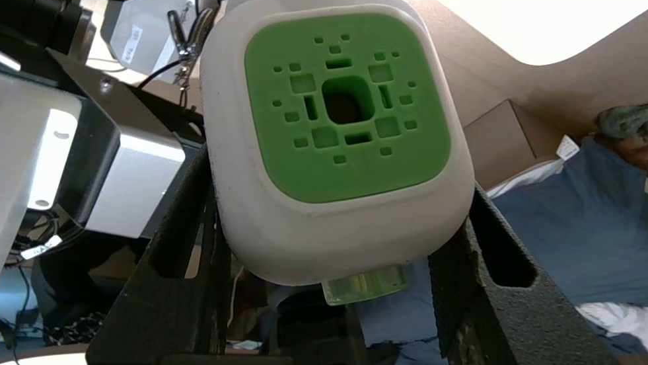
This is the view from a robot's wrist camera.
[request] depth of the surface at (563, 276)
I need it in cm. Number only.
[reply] 134.5
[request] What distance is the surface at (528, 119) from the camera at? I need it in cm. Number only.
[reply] 151.6
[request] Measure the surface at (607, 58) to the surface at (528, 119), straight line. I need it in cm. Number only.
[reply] 28.7
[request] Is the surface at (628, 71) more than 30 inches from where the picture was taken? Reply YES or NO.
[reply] YES
